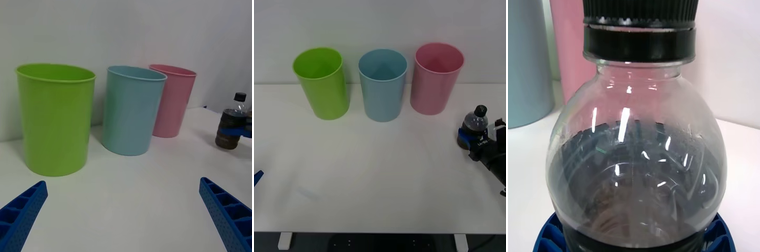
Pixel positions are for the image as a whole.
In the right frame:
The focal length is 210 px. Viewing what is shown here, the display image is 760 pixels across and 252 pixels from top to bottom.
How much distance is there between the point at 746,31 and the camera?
1.002 ft

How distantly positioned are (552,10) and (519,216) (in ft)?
0.694

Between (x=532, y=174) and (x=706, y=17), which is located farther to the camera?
(x=706, y=17)

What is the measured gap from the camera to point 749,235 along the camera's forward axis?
0.201 metres

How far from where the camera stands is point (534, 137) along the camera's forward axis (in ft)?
0.993

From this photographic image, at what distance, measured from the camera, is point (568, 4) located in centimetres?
19.2

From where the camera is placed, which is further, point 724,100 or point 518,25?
point 724,100

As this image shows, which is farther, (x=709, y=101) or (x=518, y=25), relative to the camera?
(x=709, y=101)

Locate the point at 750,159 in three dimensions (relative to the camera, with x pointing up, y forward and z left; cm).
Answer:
(-4.9, 30.0, -17.1)

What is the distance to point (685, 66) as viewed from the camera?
0.359 meters

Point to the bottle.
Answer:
(637, 161)

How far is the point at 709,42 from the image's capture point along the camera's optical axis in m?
0.328

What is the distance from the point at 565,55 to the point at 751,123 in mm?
330

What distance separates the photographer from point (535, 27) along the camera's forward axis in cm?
28.4

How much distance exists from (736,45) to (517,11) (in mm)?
307

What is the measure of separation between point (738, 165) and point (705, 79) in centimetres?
15.6

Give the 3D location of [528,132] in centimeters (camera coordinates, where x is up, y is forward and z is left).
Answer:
(-1.0, 31.0, 16.0)

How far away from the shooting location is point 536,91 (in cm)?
31.8
